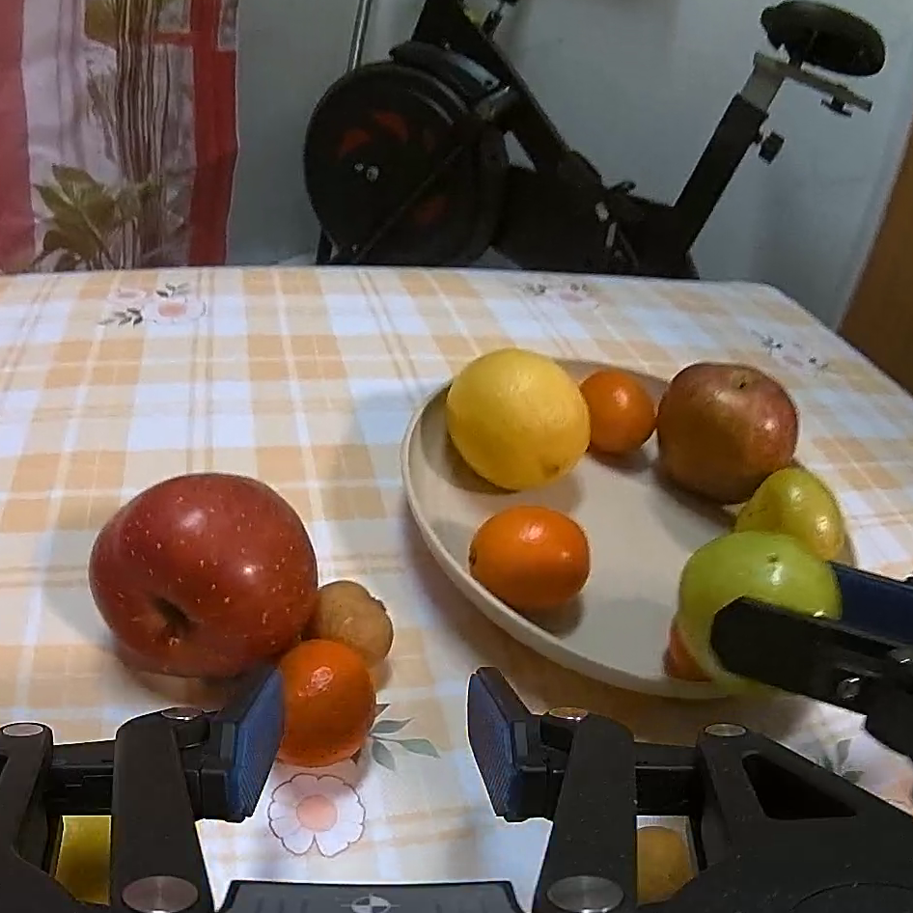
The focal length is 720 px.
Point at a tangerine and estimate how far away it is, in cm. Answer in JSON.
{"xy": [529, 557], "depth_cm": 22.7}
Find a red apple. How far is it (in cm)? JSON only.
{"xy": [202, 574], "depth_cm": 18.3}
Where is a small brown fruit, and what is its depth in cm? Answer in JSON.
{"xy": [346, 614], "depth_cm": 21.1}
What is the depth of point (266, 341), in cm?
37.8
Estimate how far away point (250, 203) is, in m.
1.469
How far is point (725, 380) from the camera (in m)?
0.277
